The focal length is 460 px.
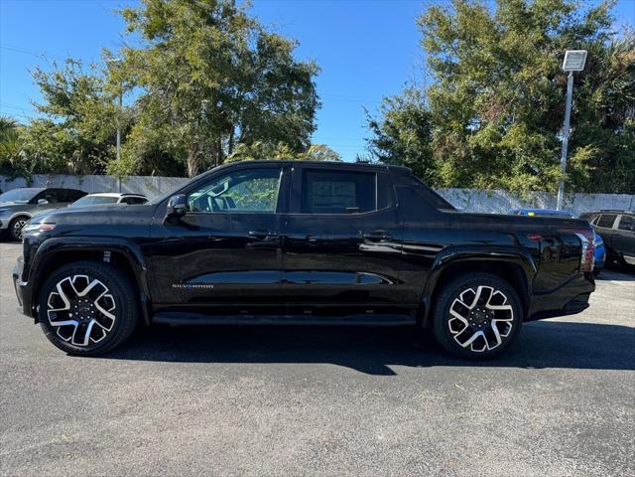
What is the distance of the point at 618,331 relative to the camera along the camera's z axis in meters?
6.08

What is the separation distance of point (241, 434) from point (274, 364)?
128cm

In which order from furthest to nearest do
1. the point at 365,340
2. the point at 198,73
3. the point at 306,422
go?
the point at 198,73, the point at 365,340, the point at 306,422

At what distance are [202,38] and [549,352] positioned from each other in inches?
590

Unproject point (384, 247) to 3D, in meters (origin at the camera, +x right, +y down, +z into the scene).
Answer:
(0.64, 0.09, 4.41)

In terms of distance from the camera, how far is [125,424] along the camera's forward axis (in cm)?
322

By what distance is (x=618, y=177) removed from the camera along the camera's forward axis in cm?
1725

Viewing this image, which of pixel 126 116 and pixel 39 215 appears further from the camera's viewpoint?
pixel 126 116

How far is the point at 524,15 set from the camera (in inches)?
664

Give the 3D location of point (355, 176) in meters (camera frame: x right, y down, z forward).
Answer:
(0.39, -0.63, 4.68)

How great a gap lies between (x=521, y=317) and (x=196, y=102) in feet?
49.1

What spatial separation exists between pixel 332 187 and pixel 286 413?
2198 millimetres

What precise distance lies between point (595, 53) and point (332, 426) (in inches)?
740

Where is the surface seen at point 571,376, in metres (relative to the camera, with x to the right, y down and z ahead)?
(2.41, 1.30, 4.39)

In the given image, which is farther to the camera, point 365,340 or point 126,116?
point 126,116

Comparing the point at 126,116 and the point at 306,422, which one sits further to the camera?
the point at 126,116

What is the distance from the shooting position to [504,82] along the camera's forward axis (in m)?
16.8

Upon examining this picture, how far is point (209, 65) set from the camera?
15891 mm

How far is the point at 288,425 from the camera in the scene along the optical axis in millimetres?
3277

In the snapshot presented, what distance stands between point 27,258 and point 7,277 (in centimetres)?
488

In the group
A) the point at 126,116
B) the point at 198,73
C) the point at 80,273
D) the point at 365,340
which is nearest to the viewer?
the point at 80,273

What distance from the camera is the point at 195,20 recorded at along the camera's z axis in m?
16.6

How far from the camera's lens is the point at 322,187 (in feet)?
15.1
